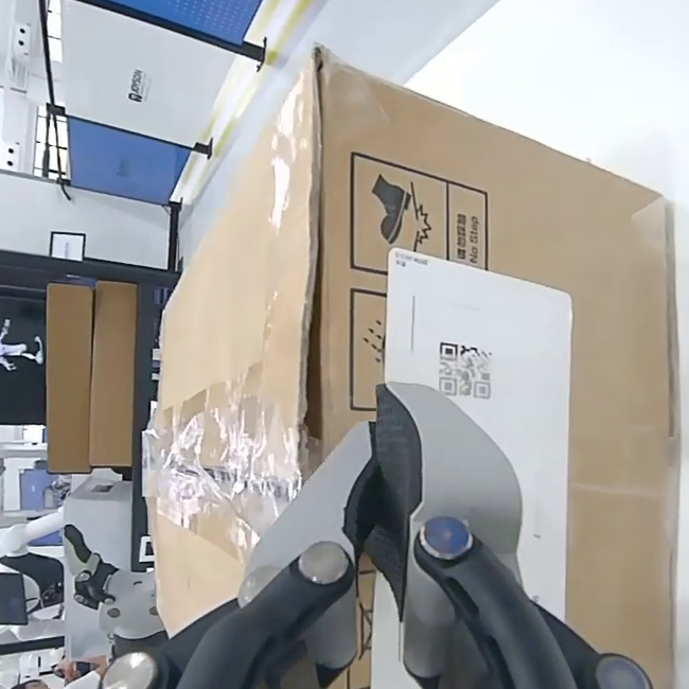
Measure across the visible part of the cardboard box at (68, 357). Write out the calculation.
Physical span ≈ 27.9 cm
Edges: (65, 472), (70, 285)
Apparent span = √((70 - 65)² + (472 - 285)²) = 187 px
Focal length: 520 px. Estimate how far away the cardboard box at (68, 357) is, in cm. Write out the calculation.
Distance from the camera = focal length × physical span / apparent span = 520 × 27.9 / 187 = 77.6 cm
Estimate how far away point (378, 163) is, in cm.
14.9
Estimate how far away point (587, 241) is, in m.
0.192
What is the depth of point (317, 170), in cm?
14.0
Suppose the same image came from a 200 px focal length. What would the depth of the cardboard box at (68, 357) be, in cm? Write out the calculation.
Distance from the camera = focal length × physical span / apparent span = 200 × 27.9 / 187 = 29.8 cm
